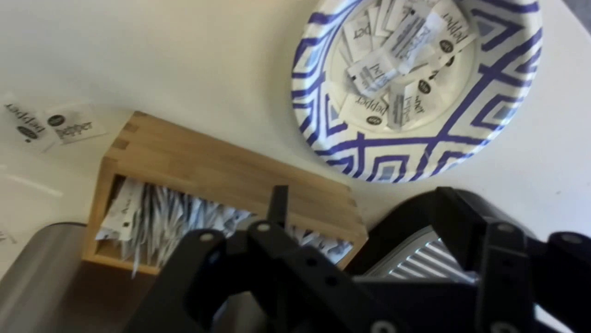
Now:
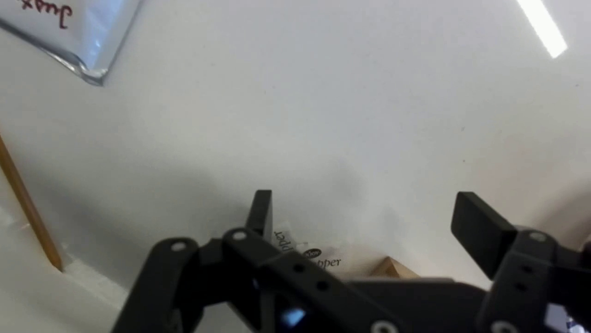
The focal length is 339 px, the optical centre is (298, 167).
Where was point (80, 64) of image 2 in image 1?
out of view
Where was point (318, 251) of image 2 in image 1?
[62, 117]
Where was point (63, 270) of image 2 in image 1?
out of view
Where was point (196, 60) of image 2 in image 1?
out of view
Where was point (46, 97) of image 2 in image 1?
out of view
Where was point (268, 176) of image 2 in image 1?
out of view
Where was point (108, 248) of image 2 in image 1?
out of view
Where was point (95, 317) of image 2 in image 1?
out of view
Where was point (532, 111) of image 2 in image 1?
out of view
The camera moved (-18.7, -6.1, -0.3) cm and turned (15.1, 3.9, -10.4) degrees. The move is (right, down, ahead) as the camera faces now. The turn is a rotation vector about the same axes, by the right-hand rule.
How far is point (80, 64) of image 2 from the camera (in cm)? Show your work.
Match in image 1: out of view, so can't triangulate
Depth ≈ 17.4 cm
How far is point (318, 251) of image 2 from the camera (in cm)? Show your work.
Match in image 1: (62, 117)
Lens distortion: small
With the camera's turn undone = (62, 117) rotated by (-15.1, -3.9, 10.4) degrees = (37, 161)
Shift in x = 37 − 318 = -281 px
Pixels from centre = 37 − 298 = -261 px
Depth = (focal length × move right − pixels from centre × move ahead) / shift = (339 × (-18.7) − (-261) × (-0.3)) / (-281) = (-6339.3 − 78.3) / (-281) = -6417.6 / (-281) = 22.8 cm
